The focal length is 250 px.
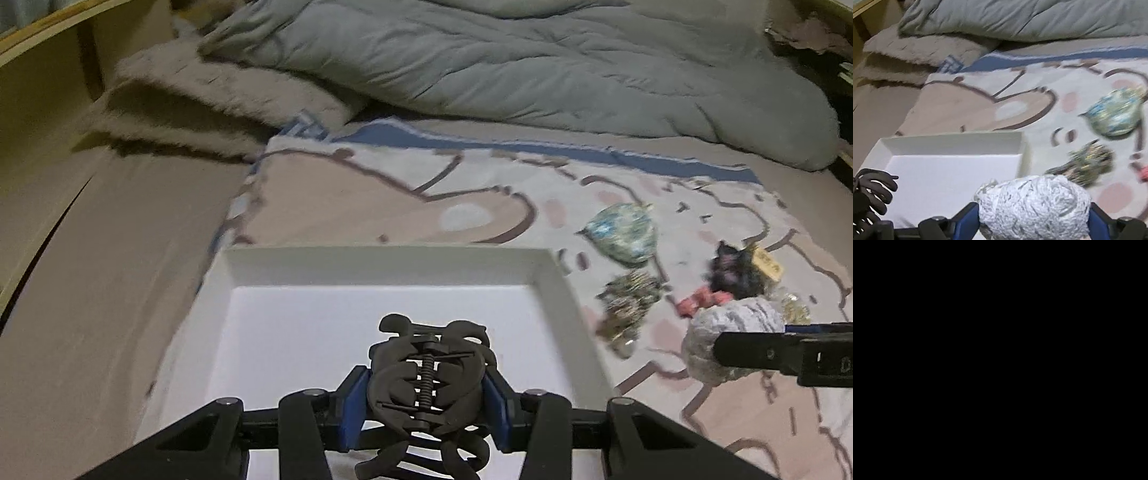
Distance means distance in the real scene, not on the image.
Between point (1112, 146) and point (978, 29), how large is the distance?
0.499m

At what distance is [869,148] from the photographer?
0.580m

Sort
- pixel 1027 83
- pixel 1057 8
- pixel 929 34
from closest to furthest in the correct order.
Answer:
pixel 1027 83, pixel 1057 8, pixel 929 34

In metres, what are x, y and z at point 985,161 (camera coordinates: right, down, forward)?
(-0.024, 0.066, 0.396)

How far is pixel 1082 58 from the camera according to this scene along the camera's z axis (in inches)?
19.76

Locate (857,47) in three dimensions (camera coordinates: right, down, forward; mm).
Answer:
(-684, -352, 1017)

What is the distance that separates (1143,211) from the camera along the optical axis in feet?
0.792

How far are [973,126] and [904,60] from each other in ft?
1.201

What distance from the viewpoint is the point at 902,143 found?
458mm

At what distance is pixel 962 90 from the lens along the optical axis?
0.567 meters

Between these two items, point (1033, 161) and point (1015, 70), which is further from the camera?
point (1015, 70)

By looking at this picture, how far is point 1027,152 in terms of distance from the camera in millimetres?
353

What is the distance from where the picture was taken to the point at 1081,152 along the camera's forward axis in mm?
309

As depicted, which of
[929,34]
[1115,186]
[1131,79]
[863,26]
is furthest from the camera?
[863,26]

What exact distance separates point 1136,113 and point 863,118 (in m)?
0.728

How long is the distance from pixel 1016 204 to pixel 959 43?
2.145 ft

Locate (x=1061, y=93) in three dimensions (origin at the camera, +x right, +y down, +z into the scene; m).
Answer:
(0.111, -0.050, 0.450)

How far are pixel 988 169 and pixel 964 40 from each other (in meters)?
0.461

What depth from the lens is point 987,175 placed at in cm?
37.4

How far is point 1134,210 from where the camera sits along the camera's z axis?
24.6 centimetres

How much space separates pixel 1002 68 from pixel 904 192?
34.1 cm

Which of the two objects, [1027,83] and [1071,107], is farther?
[1027,83]
